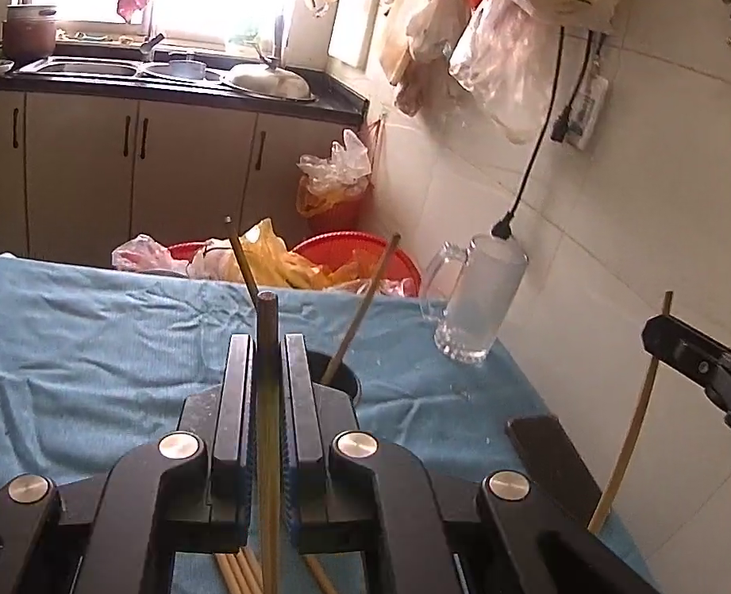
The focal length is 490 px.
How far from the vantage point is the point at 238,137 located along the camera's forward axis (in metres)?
1.415

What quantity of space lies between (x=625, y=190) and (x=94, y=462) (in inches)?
28.15

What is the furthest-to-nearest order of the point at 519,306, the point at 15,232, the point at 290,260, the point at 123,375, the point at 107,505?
1. the point at 15,232
2. the point at 290,260
3. the point at 519,306
4. the point at 123,375
5. the point at 107,505

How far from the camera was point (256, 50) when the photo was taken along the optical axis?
5.818 feet

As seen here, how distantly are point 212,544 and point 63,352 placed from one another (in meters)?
0.460

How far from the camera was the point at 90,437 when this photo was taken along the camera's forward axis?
0.369m

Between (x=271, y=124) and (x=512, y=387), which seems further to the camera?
(x=271, y=124)

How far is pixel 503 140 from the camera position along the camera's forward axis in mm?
877

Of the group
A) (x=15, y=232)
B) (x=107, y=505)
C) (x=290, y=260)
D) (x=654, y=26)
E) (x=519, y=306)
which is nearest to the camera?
(x=107, y=505)

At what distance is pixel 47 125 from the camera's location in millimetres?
1181

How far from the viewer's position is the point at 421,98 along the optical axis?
3.691 feet

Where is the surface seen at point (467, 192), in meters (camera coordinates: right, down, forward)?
(0.217, -0.211, 0.995)

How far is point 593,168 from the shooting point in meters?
0.674

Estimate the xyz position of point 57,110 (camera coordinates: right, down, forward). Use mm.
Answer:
(-910, -543, 1167)

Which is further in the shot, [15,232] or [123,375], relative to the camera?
[15,232]

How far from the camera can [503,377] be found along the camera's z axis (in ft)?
2.095

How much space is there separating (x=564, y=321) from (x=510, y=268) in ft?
0.707

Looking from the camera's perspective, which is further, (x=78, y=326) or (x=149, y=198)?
(x=149, y=198)

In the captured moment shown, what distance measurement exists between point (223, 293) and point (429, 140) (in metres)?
0.721

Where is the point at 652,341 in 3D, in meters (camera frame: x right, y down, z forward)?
(0.140, 0.026, 0.206)

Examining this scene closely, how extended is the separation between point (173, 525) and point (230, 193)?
60.78 inches

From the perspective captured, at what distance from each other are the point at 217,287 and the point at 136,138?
37.93 inches

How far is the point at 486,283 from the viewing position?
1.977ft
